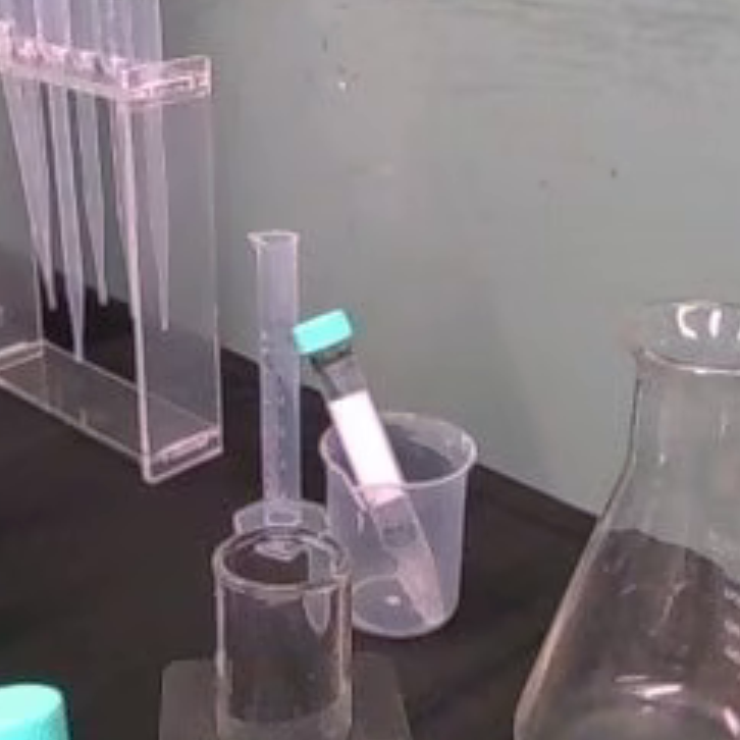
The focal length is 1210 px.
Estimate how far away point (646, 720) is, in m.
0.34
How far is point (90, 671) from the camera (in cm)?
43.7
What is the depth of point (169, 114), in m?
0.52
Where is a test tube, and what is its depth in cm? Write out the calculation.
Position in the image: (288, 606)
Edge pixels: (217, 735), (351, 732)
Apparent span = √((351 − 217)² + (735 − 732)²) = 134 px
True span ≈ 1.7 cm
Depth = focal length × true span / apparent span = 1210 × 1.7 / 134 = 15.4 cm
